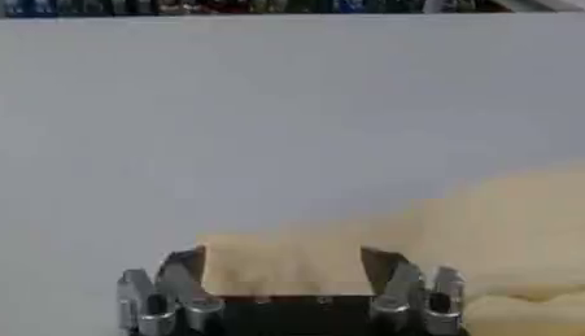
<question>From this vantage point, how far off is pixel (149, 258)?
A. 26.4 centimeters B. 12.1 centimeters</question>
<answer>A</answer>
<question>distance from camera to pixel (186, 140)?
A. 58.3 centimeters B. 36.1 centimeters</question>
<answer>B</answer>
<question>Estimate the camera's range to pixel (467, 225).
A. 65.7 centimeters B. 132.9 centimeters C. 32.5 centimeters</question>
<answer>C</answer>
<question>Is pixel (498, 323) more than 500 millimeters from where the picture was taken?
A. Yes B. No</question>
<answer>B</answer>
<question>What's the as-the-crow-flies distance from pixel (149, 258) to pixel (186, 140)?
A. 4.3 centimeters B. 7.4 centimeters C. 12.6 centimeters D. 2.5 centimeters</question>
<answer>C</answer>
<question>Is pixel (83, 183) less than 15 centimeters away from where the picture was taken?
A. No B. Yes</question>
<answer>A</answer>
